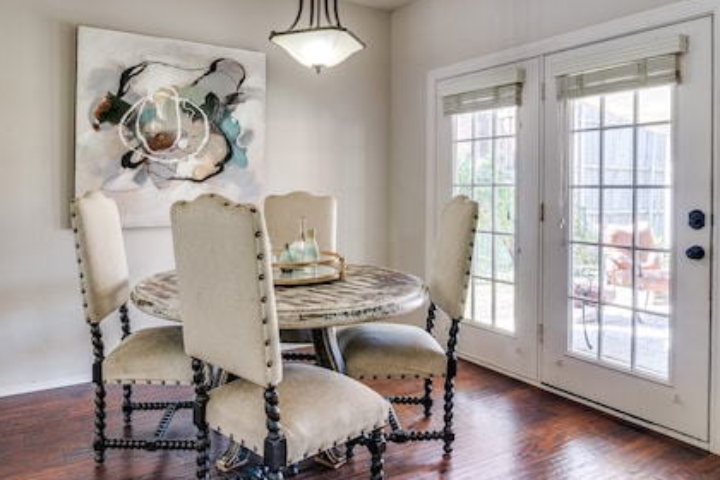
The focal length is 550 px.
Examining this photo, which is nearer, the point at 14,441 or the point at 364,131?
the point at 14,441

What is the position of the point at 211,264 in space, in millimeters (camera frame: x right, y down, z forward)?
(-457, 74, 1681)

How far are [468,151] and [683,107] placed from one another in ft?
4.51

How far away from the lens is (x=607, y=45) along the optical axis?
2.88 meters

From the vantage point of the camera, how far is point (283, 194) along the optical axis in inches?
145

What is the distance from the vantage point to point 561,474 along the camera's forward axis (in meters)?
2.40

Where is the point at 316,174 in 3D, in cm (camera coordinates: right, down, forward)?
(-33, -49, 404)

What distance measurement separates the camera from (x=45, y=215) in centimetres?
302

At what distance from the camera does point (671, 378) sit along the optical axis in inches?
110

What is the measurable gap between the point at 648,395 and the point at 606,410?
0.26 m

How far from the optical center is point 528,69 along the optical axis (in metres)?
3.30

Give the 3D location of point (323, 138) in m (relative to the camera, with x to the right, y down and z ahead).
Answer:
(-0.28, -0.76, 4.06)

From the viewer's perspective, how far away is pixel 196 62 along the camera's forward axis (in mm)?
3363

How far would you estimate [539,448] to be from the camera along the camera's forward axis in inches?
103

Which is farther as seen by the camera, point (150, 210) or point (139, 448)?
point (150, 210)

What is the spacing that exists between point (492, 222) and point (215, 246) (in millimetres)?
2361

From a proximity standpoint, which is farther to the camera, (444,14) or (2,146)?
(444,14)

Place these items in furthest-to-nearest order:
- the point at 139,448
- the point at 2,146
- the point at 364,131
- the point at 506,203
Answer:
the point at 364,131, the point at 506,203, the point at 2,146, the point at 139,448

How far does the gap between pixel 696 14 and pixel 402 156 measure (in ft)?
7.11

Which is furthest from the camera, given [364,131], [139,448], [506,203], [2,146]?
[364,131]

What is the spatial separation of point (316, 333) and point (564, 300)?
1.60m

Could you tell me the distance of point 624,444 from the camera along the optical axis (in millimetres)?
2697

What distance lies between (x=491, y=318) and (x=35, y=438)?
2.64 m
